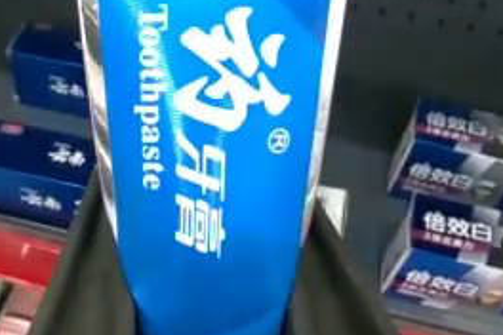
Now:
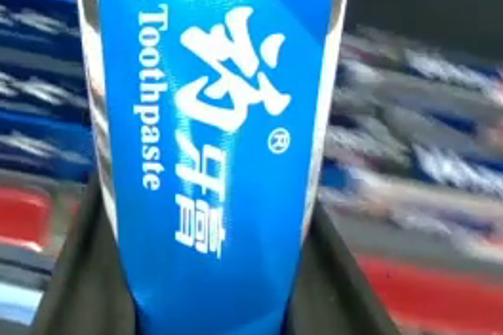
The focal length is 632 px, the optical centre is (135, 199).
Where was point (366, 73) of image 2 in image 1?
[484, 159]
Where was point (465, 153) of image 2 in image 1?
out of view
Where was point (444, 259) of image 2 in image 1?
out of view
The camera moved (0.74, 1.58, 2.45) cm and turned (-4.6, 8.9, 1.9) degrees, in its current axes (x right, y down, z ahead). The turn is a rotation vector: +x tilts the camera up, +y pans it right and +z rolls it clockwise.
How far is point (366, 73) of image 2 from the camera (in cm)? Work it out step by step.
In image 1: (484, 159)
Lens distortion: small
Without the rotation = (484, 159) rotated by (4.6, -8.9, -1.9) degrees = (365, 103)
Disparity in y = 103 − 73 = 30 px
Pixels from centre = 103 − 199 = -96 px
Depth = (focal length × move down − pixels from centre × move ahead) ÷ disparity = (632 × 1.58 − (-96) × 2.45) ÷ 30 = (998.56 − (-235.2)) ÷ 30 = 1233.76 ÷ 30 = 41.1 cm
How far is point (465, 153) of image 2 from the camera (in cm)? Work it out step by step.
In image 1: out of view, so can't triangulate
Depth by eye ≈ 36.4 cm
